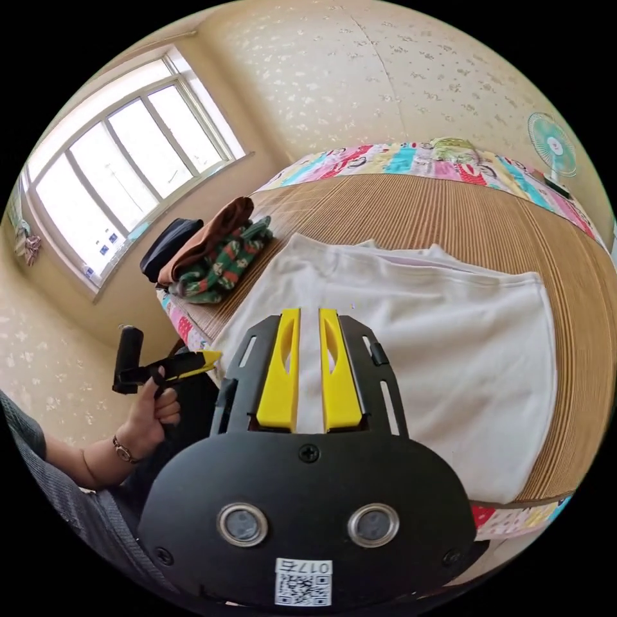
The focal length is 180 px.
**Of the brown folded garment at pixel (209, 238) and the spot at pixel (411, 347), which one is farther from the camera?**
The brown folded garment.

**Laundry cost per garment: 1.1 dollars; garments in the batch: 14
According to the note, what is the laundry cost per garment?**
1.1 dollars

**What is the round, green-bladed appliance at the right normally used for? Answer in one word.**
Cooling

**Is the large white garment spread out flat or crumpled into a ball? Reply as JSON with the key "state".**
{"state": "spread out flat"}

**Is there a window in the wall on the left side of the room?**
Yes, there is.

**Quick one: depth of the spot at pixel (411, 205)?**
Around 41.9 cm.

